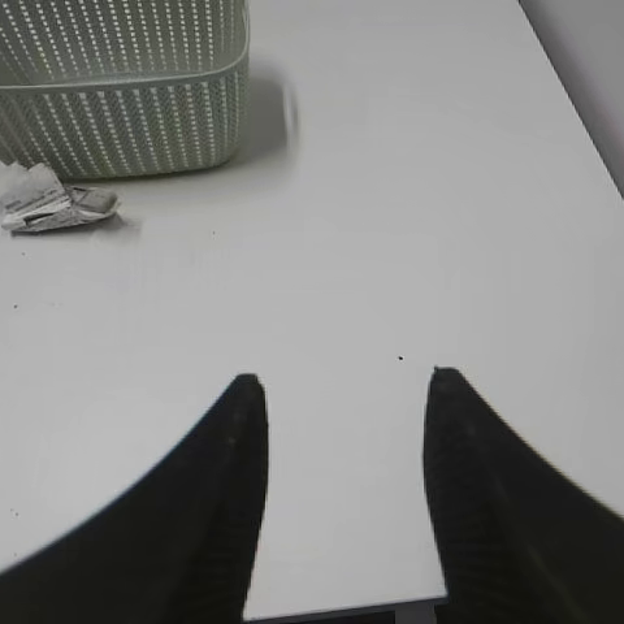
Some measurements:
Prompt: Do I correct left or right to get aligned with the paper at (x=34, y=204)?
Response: Left, I think.

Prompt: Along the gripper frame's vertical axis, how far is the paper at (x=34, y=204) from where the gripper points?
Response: The up/down move of the end effector in its own frame that lines it up with the paper at (x=34, y=204) is 57 mm down.

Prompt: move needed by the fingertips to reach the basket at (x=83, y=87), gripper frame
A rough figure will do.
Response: 160 mm left, 21 mm up and 321 mm forward, gripper frame.

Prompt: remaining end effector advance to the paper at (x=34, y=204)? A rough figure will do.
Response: Approximately 329 mm.

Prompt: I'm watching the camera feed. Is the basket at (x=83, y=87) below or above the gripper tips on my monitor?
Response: The basket at (x=83, y=87) appears above the gripper tips in the picture.

